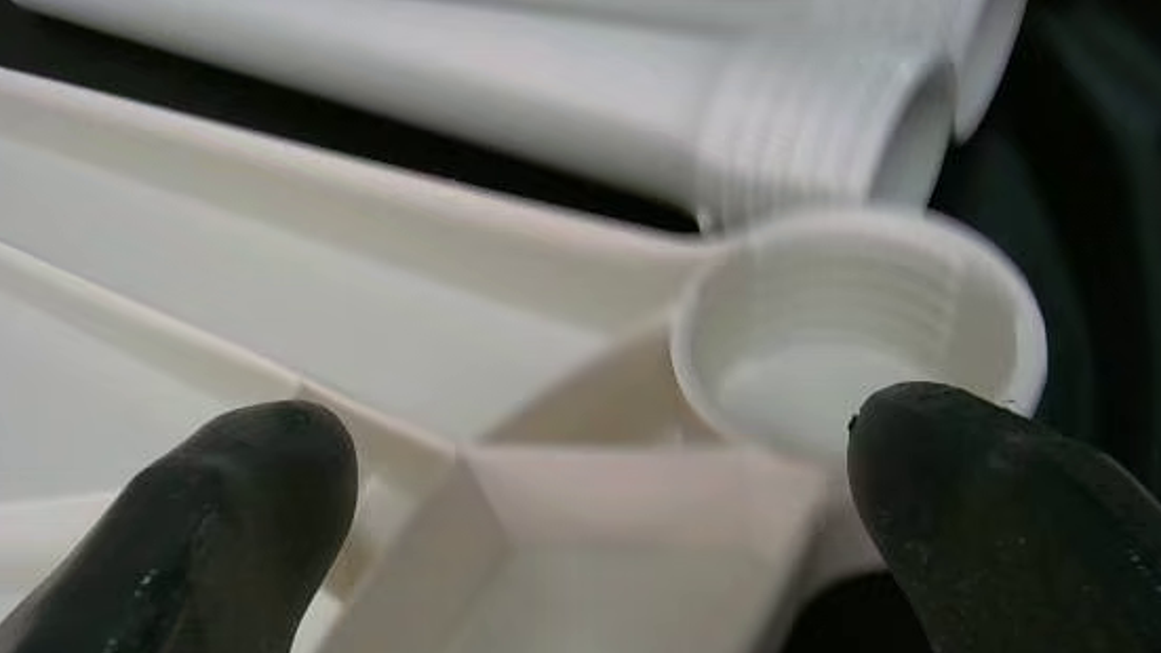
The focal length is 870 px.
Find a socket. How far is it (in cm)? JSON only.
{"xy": [860, 335], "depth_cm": 15.9}
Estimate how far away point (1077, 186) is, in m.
0.204
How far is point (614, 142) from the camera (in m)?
0.203
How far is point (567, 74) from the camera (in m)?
0.213
